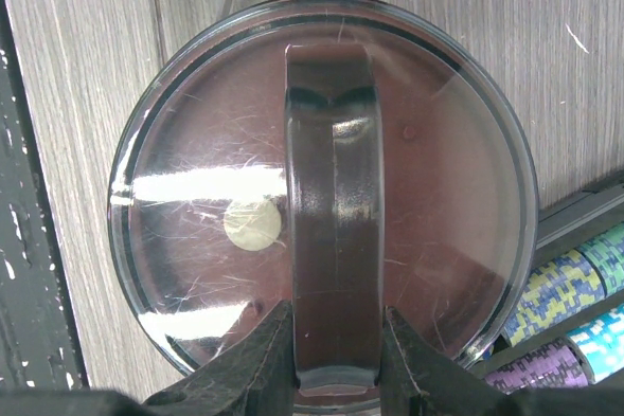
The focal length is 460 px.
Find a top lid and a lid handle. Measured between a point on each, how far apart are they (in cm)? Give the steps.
Top lid: at (203, 211), depth ~ 15.2 cm
Lid handle: at (334, 127), depth ~ 11.1 cm
Gap in the image plane ~ 4.7 cm
Depth gap = 15.2 - 11.1 = 4.1 cm
Straight-line distance = sqrt(gap in the image plane**2 + depth gap**2) = sqrt(4.7**2 + 4.1**2) = 6.2 cm
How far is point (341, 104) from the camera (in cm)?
11.2
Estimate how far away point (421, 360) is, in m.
0.094
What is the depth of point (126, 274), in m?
0.150
